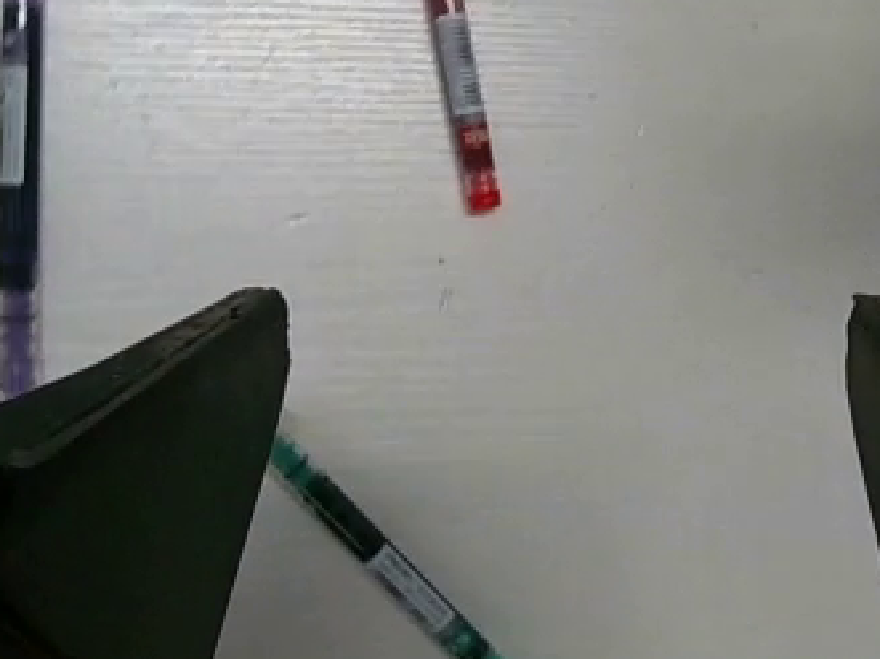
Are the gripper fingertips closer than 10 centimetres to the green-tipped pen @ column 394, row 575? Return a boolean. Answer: False
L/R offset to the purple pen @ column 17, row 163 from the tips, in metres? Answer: left: 0.142
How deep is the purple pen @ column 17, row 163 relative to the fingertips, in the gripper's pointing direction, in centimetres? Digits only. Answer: 8.9
